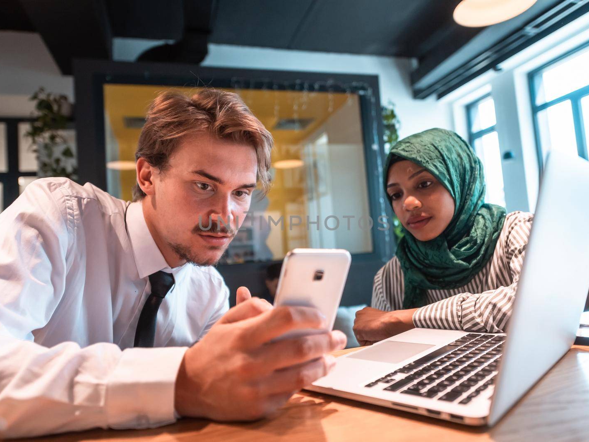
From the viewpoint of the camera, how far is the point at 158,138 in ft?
4.40

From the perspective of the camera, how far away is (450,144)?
1.59 metres

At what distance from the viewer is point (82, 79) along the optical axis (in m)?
3.09

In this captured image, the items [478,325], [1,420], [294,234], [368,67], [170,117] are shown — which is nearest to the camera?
[1,420]

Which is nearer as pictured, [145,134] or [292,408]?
[292,408]

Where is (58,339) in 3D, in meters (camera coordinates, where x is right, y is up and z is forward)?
(-0.58, -0.29, 1.04)

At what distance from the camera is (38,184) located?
40.5 inches

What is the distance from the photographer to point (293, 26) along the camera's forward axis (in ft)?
14.5

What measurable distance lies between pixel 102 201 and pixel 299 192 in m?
2.56

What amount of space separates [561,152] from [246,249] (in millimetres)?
3016

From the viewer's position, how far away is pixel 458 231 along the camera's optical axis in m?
1.53

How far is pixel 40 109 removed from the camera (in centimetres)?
377

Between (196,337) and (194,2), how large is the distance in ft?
10.2

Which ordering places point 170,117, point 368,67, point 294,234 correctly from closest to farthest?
point 170,117, point 294,234, point 368,67

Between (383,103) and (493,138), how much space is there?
60.5 inches

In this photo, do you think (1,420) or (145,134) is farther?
(145,134)

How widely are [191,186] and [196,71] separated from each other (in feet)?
8.14

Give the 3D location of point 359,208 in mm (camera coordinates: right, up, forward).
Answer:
(573, 110, 3721)

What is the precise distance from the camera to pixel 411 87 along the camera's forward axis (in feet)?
18.1

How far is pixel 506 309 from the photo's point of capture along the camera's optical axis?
3.23ft

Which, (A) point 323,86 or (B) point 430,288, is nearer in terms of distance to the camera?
(B) point 430,288

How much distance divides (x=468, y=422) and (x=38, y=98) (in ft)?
15.0

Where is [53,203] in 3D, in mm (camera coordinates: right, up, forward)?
(-565, 41, 984)
